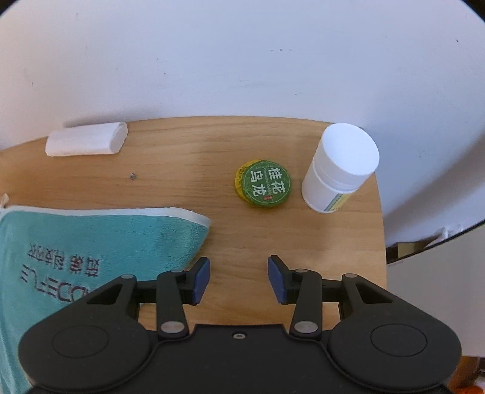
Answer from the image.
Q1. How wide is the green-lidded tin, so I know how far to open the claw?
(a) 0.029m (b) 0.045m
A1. b

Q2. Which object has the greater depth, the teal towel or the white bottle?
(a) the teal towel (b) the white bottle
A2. a

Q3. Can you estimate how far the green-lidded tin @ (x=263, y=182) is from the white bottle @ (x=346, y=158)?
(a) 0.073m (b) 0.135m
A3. a

